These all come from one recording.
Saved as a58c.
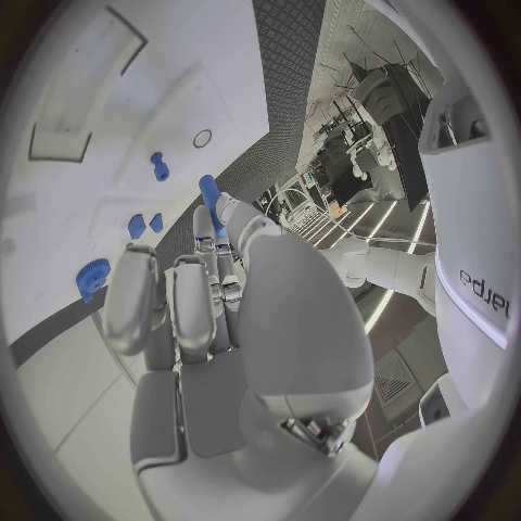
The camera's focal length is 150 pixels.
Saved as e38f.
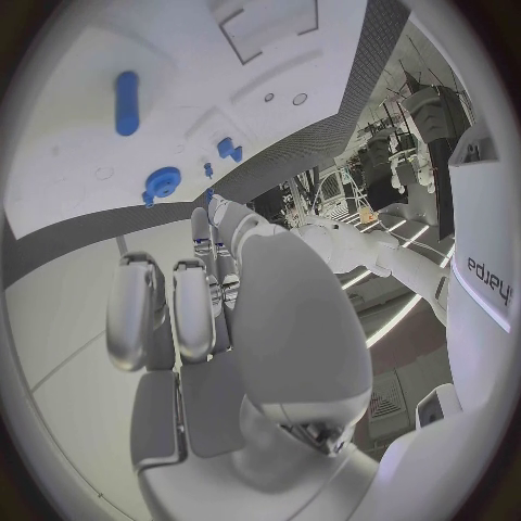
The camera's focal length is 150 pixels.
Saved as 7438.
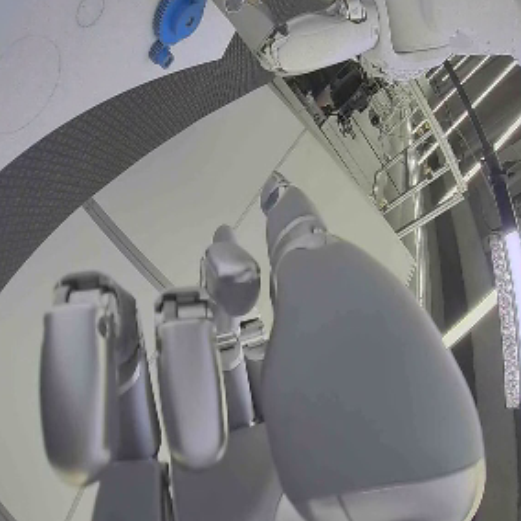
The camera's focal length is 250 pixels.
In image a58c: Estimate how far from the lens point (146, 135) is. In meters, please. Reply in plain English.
0.080 m or so.
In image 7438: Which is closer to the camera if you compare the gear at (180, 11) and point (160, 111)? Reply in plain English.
The nearer one is the gear at (180, 11).
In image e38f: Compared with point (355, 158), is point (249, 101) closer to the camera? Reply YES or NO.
YES.
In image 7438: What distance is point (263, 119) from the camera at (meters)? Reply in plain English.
1.082 m, roughly.
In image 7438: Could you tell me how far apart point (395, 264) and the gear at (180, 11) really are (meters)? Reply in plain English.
Roughly 1.330 m.
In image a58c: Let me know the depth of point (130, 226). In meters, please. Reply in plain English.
It's roughly 0.142 m from the lens.
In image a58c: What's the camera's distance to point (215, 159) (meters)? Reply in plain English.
That's 0.174 m.
